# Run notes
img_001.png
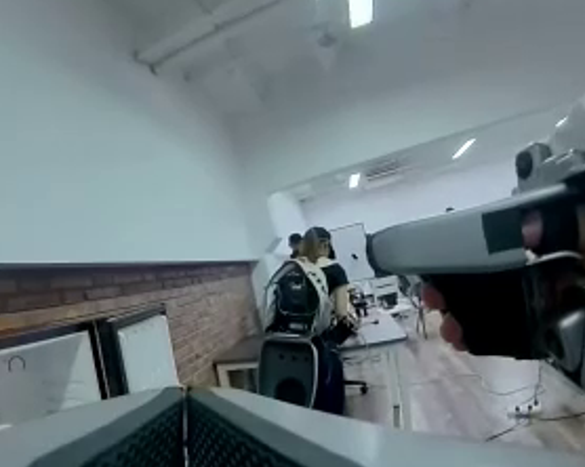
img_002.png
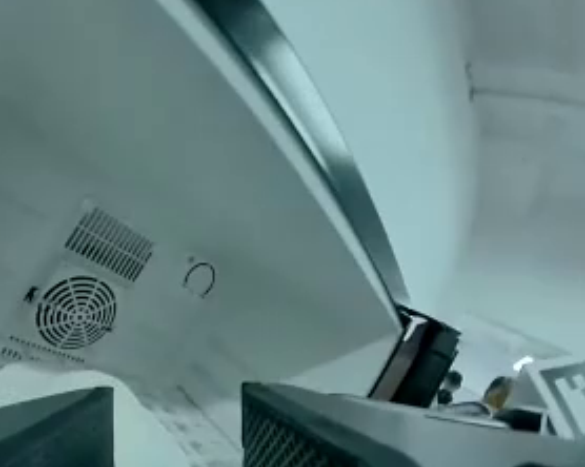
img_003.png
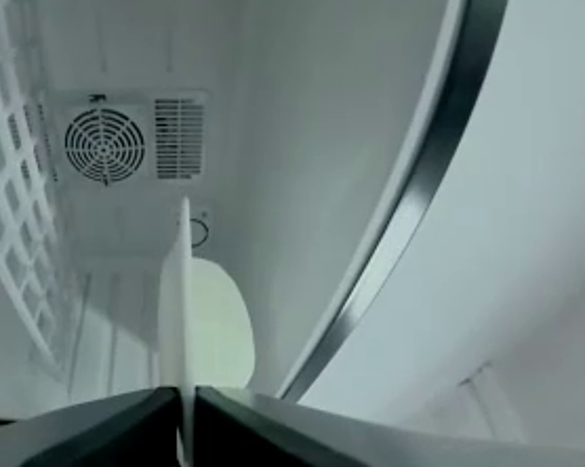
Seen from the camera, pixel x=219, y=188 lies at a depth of 0.34 m.
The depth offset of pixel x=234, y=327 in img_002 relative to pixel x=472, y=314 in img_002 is -2.35 m.
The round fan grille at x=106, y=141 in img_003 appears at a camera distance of 0.26 m.
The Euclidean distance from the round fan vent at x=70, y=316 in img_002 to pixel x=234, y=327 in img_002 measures 0.19 m.
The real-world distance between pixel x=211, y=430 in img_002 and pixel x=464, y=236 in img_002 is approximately 2.62 m.
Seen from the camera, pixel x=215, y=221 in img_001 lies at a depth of 2.34 m.
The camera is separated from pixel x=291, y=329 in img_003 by 0.22 m.
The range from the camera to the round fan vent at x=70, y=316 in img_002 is 0.24 m.
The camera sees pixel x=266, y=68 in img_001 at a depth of 2.88 m.
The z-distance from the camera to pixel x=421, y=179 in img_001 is 4.56 m.
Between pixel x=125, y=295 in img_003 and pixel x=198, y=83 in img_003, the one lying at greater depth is pixel x=125, y=295 in img_003.
